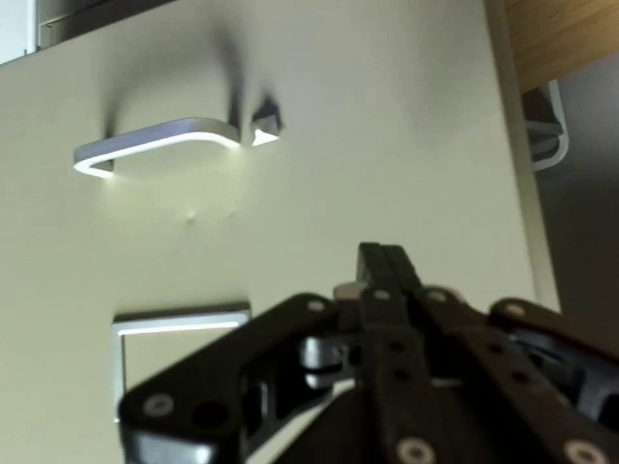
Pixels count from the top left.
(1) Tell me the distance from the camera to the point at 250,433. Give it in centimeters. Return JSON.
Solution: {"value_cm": 9.7}
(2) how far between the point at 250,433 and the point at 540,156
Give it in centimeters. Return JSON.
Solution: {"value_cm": 124.9}
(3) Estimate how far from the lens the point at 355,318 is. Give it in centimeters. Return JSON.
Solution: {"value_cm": 12.3}
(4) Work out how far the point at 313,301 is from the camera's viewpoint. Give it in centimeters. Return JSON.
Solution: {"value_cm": 12.0}
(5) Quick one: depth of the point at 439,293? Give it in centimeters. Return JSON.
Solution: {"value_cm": 13.0}
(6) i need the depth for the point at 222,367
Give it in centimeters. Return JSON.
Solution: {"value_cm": 9.5}
